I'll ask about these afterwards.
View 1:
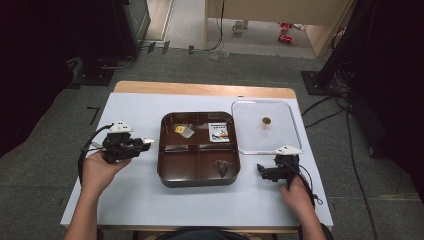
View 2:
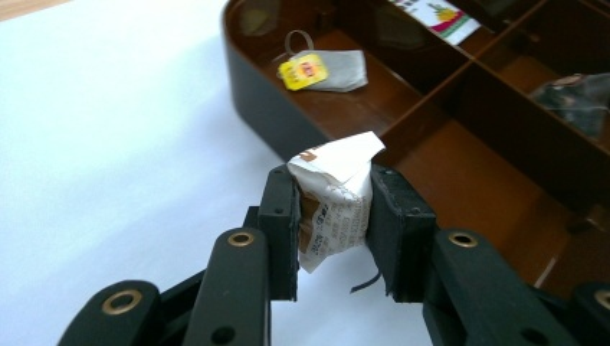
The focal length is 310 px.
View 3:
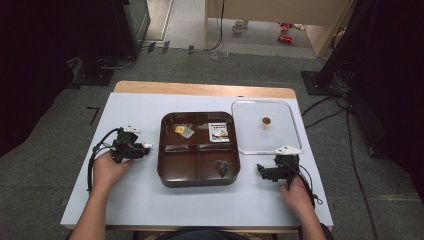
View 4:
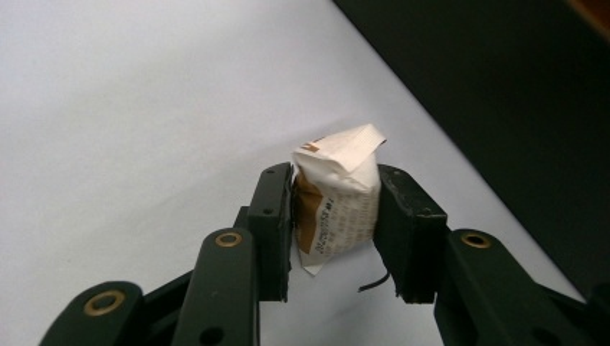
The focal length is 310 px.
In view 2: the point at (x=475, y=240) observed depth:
6.7 cm.
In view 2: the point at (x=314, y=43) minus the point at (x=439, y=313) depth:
19.3 cm.
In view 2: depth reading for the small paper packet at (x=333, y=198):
8.5 cm.
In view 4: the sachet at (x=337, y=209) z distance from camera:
8.3 cm.
